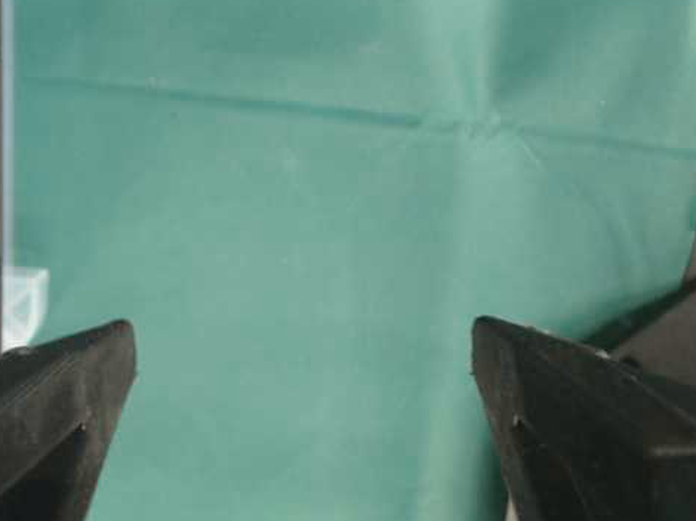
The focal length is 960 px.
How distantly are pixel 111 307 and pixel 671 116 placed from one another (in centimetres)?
22.6

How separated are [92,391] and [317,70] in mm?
236

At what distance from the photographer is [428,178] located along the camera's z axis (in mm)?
369

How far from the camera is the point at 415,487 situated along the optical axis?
404 millimetres

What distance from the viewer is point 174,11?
35.1 centimetres

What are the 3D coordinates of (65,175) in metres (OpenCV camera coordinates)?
(-0.108, -0.033, 0.366)

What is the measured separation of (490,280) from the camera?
1.247 ft

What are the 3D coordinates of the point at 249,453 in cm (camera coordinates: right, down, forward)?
(-4.1, 8.1, 39.8)

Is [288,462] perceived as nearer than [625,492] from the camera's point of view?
No

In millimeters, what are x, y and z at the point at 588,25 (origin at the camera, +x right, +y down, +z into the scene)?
(86, -84, 355)

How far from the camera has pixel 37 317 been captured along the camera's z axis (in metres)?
0.367

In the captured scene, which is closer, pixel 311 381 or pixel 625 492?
pixel 625 492

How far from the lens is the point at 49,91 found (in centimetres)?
35.8

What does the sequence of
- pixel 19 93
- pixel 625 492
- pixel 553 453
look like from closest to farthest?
pixel 625 492, pixel 553 453, pixel 19 93

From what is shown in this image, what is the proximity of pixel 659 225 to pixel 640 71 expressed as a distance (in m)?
0.059

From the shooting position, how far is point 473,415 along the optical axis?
1.297ft

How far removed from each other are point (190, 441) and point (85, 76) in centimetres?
15.3

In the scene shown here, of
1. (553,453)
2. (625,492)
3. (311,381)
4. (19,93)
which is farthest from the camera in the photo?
(311,381)

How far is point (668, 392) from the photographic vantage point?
0.362ft

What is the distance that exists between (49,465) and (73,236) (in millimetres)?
255

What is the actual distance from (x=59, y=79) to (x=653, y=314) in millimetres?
245

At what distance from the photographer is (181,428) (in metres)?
0.395
